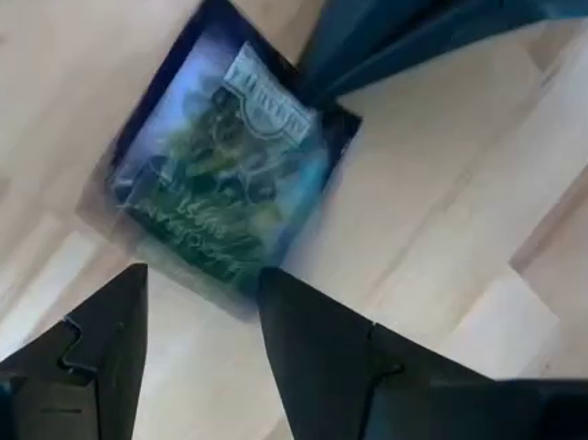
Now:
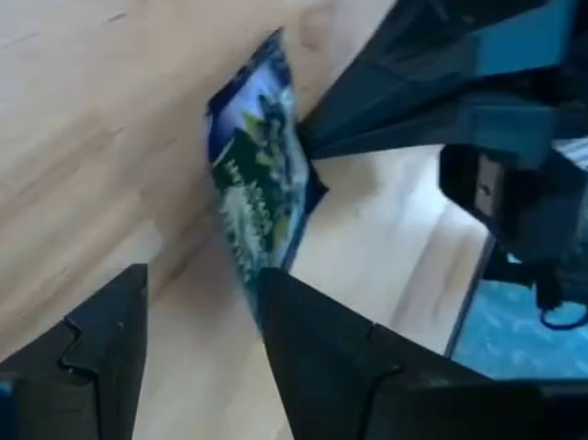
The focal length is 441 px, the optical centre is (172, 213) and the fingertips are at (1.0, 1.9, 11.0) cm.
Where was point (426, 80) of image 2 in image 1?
out of view
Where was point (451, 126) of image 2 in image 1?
[503, 8]
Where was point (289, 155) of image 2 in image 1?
[258, 130]
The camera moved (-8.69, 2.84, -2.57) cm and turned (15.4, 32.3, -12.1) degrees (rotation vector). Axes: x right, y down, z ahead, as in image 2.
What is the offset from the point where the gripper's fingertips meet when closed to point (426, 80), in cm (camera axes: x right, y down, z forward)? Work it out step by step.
Same point in image 1: out of view, so can't triangulate
Estimated depth ≈ 14.6 cm
Right of the camera = (x - centre x) × depth / focal length = (426 - 172) × 14.6 / 441 = 8.4 cm
Down from the camera = (y - centre y) × depth / focal length = (80 - 213) × 14.6 / 441 = -4.4 cm
Offset = (right, down, depth) - fingertips = (8.4, -4.4, 14.6) - (1.0, 1.9, 11.0) = (7.4, -6.3, 3.6) cm
Between the fingers? no
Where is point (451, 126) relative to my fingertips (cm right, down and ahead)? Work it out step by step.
Same point in image 1: (503, 8)
Lens distortion: small
With the camera's turn undone = (503, 8) rotated by (-15.4, -32.3, 12.1) degrees = (214, 198)
Parallax in x = 214 - 451 = -237 px
Pixels from centre = 214 - 172 = 42 px
Depth = (focal length × move right - pixels from centre × move ahead) / parallax = (441 × (-8.69) - 42 × (-2.57)) / (-237) = (-3832.29 - (-107.94)) / (-237) = -3724.35 / (-237) = 15.7 cm
Right of the camera ≈ 10.1 cm
Down from the camera ≈ -3.1 cm
Offset = (right, down, depth) - fingertips = (10.1, -3.1, 15.7) - (1.0, 1.9, 11.0) = (9.1, -5.0, 4.7) cm
Between the fingers? no
